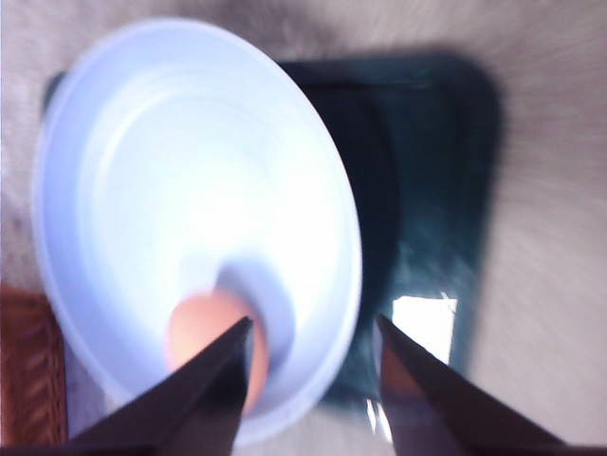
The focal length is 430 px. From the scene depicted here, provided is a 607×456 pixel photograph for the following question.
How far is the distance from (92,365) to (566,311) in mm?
241

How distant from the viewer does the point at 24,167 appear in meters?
0.296

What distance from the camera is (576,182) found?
0.493 feet

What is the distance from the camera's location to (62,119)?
224mm

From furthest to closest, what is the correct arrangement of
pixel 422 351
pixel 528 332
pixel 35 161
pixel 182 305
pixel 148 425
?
pixel 35 161
pixel 182 305
pixel 528 332
pixel 422 351
pixel 148 425

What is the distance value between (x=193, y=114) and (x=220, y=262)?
73mm

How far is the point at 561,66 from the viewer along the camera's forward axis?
0.478ft

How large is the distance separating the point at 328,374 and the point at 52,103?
23.6 cm

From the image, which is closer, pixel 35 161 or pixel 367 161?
pixel 367 161

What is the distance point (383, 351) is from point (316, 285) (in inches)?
3.14

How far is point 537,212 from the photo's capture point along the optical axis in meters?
0.157

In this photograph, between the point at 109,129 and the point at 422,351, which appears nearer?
the point at 422,351

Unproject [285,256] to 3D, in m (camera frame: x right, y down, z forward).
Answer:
(-0.012, 0.014, 0.194)

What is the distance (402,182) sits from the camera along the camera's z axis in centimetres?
17.4

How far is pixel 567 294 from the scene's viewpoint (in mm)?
158

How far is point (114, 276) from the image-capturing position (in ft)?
0.837

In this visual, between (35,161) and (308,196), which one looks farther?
(35,161)

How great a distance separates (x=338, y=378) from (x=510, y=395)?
7.4cm

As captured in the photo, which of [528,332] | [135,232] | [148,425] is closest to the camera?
[148,425]

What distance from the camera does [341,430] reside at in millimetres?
213

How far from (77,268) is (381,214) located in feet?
0.614

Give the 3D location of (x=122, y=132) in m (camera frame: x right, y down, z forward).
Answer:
(-0.099, -0.049, 0.225)

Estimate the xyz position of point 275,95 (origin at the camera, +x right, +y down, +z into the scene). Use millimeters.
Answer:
(-14, -51, 166)
